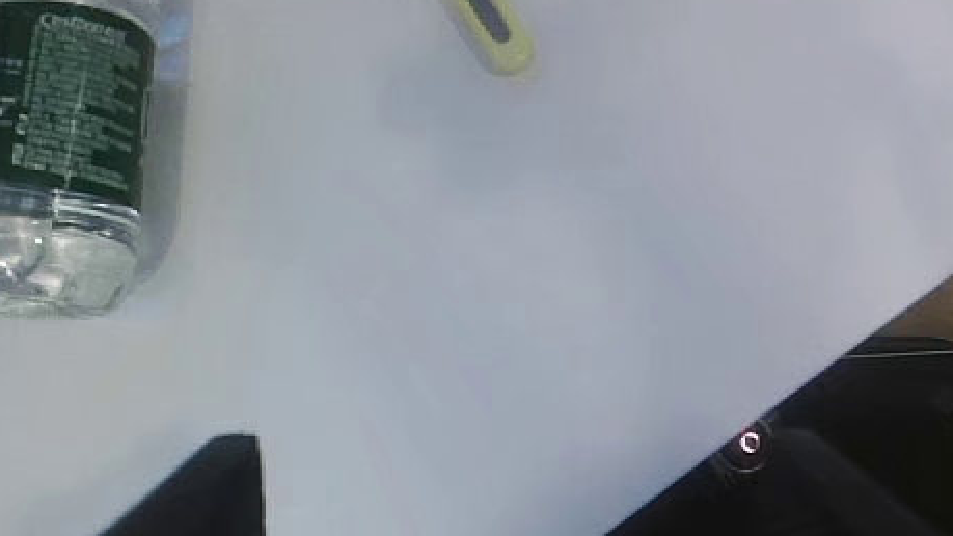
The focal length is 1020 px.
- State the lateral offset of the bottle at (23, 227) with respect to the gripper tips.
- Left by 127 millimetres
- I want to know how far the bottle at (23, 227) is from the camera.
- Roughly 272 millimetres
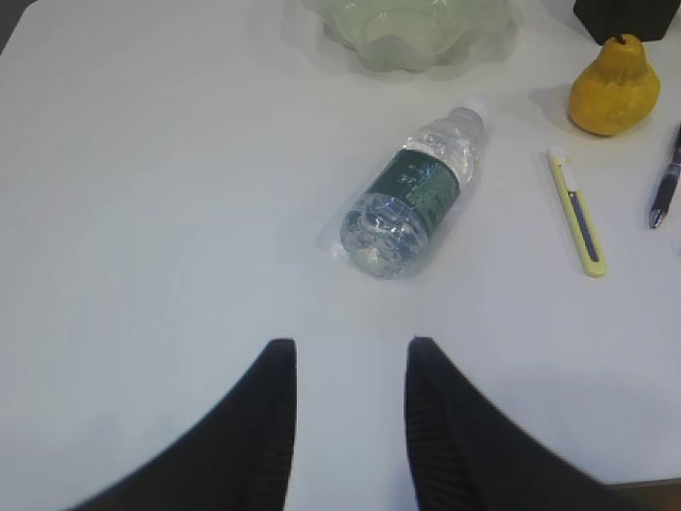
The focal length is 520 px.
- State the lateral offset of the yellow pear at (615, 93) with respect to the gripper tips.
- Right by 223 millimetres
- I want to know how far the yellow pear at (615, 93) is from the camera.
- Roughly 439 millimetres
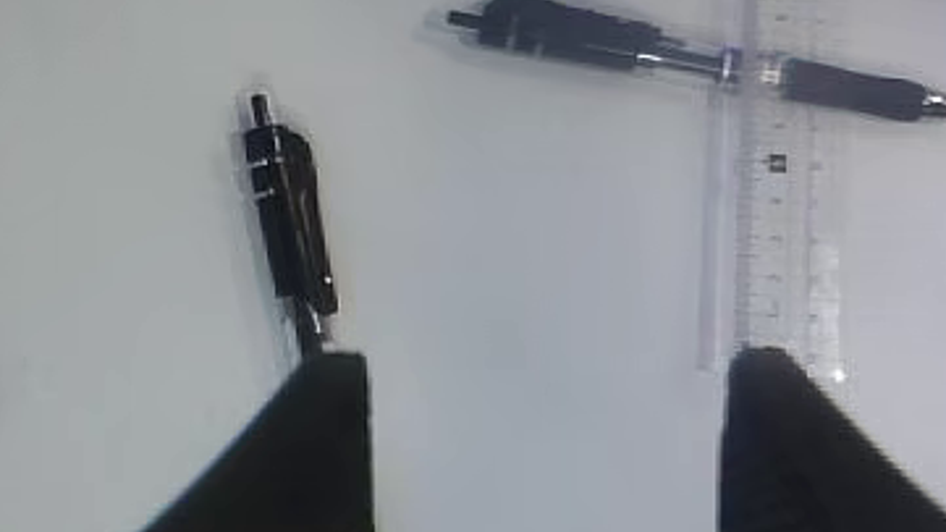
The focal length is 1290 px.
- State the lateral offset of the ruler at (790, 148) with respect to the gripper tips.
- Right by 68 millimetres
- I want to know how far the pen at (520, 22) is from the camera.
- Roughly 337 millimetres
